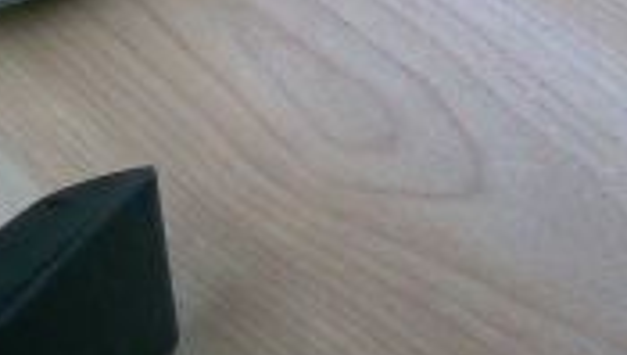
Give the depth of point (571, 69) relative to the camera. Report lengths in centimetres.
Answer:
Roughly 14.2 centimetres
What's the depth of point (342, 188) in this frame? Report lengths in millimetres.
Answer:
Roughly 141 millimetres
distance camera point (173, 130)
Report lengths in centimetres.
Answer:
Roughly 15.2 centimetres
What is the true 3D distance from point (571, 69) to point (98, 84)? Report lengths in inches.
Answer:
Roughly 3.6 inches
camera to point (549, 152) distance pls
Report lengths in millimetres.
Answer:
Roughly 136 millimetres
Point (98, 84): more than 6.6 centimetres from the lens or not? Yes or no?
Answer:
Yes
